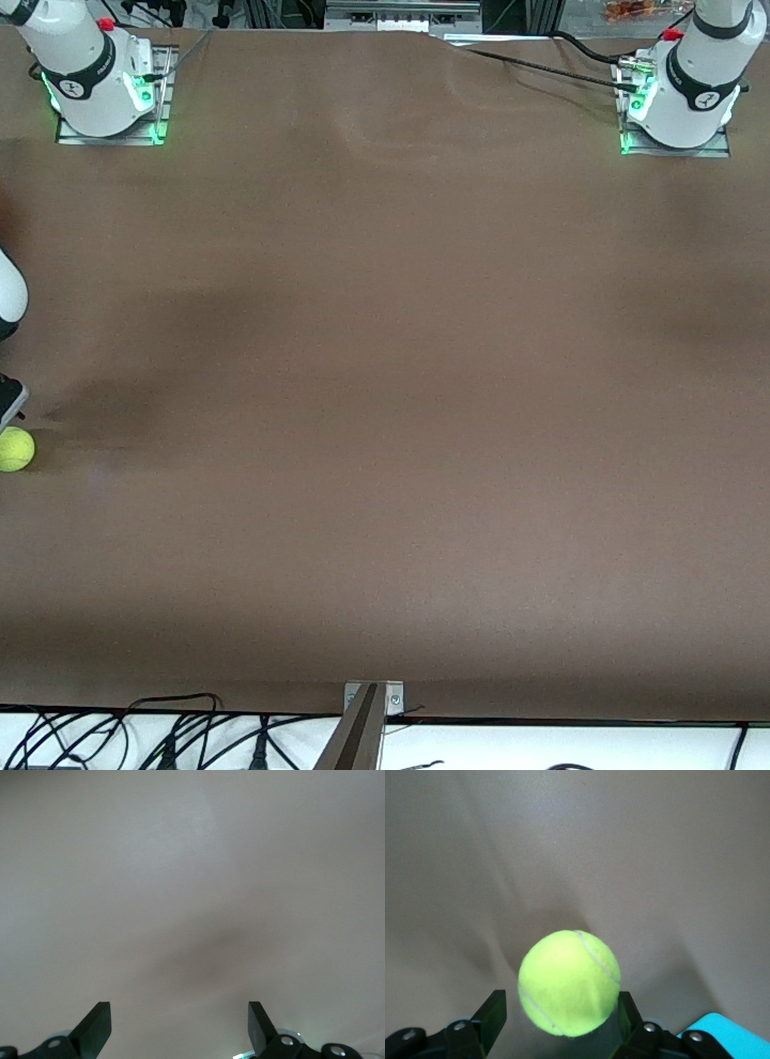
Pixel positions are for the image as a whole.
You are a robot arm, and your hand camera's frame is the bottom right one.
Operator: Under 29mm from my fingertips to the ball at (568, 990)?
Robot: no
